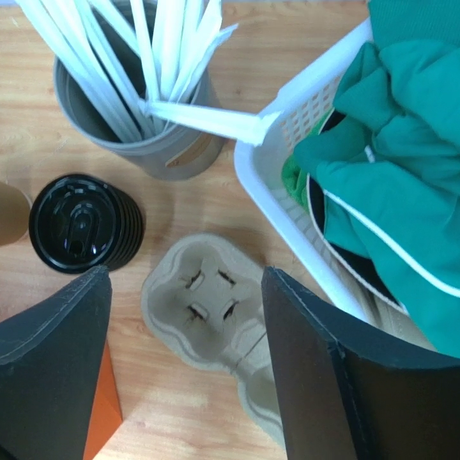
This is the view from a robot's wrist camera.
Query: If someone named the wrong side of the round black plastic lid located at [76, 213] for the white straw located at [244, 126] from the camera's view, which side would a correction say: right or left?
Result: Right.
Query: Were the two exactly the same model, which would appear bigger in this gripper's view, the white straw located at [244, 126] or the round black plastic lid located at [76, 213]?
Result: The white straw.
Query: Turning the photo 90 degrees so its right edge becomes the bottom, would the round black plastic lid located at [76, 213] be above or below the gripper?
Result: Above.
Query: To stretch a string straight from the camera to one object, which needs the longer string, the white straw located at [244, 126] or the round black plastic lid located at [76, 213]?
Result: The round black plastic lid.
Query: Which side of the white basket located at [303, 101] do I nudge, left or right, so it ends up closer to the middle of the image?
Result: Right.
